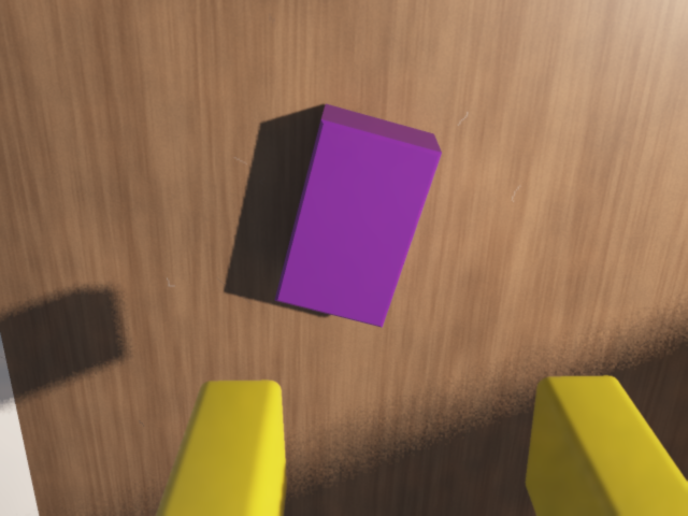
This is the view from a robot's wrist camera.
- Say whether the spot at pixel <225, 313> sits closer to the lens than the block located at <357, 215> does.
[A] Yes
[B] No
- [B] No
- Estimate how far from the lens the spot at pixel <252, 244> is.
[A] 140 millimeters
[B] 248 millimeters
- [B] 248 millimeters
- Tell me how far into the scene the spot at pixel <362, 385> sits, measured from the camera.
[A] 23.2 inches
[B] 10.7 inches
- [B] 10.7 inches
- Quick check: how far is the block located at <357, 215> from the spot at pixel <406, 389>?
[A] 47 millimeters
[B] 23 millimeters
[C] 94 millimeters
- [C] 94 millimeters
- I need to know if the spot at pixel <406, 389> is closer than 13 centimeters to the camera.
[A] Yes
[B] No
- [B] No
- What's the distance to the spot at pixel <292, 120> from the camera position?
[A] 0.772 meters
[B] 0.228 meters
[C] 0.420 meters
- [B] 0.228 meters
